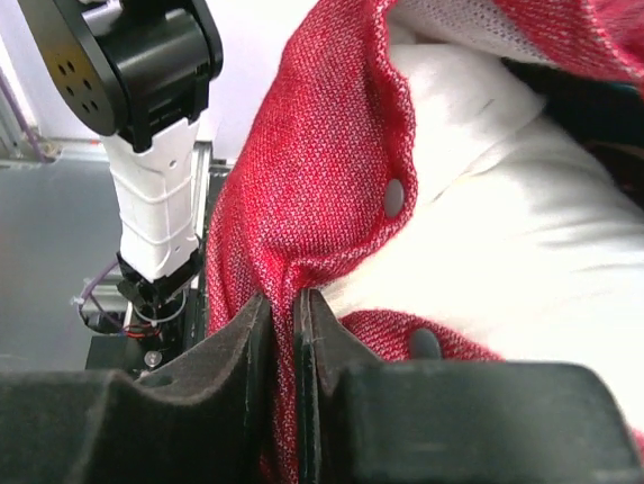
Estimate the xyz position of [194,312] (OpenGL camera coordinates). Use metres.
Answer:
(-0.165, -0.091, -0.568)

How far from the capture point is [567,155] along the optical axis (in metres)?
0.23

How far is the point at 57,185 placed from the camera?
2.189ft

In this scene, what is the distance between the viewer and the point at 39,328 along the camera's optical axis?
20.89 inches

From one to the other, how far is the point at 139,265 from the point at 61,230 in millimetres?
278

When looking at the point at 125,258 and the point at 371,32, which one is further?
the point at 125,258

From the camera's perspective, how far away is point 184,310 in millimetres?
547

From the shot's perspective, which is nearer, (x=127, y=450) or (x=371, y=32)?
(x=127, y=450)

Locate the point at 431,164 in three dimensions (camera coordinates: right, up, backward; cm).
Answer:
(5.0, 3.5, -20.4)

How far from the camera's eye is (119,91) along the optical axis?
0.788 feet

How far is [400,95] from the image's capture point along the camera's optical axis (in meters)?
0.15

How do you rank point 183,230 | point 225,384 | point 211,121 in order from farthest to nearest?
point 211,121 > point 183,230 > point 225,384

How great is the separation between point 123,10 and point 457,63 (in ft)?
0.59

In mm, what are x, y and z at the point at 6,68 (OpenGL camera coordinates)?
(-442, 243, -602)

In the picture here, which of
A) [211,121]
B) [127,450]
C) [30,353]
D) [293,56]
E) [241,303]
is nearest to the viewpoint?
[127,450]

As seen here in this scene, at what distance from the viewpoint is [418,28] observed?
0.20 meters

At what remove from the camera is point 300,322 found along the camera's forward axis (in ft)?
0.37

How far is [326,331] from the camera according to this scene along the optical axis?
10.1 cm

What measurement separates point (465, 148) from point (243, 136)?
601mm

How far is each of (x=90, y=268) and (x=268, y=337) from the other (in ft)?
1.84

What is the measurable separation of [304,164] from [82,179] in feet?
2.13

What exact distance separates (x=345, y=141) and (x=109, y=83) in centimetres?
15.4
